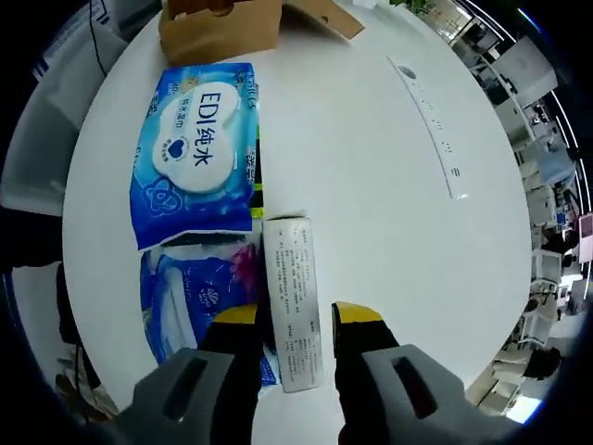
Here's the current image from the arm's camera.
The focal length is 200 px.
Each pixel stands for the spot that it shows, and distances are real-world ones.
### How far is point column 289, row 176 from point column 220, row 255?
Approx. 0.097 m.

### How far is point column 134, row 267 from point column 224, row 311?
Approx. 0.130 m.

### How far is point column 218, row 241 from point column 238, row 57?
Approx. 0.255 m.

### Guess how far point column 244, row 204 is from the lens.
Approx. 0.129 m.

